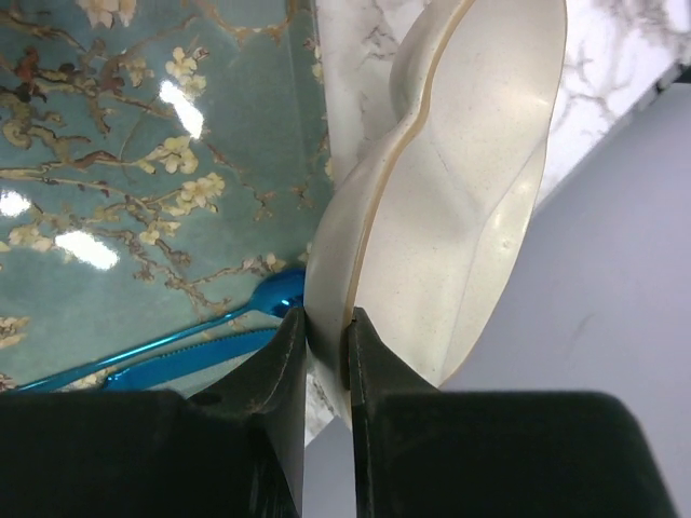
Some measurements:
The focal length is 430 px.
(1) Report the point-to-point distance between the spot at (301,318) and the spot at (120,196). Answer in cm. A rough figure will do.
Solution: roughly 15 centimetres
(2) Report the point-to-point distance between the spot at (585,254) and the spot at (422,176). Answer in cm. A rough figure will do.
Solution: roughly 24 centimetres
(3) Report the point-to-point distance between the spot at (5,153) and the spot at (327,28). Answer in cm. A rough figure will do.
Solution: roughly 17 centimetres
(4) Which one's nearer, the spot at (585,254) or the spot at (533,169)?
Solution: the spot at (533,169)
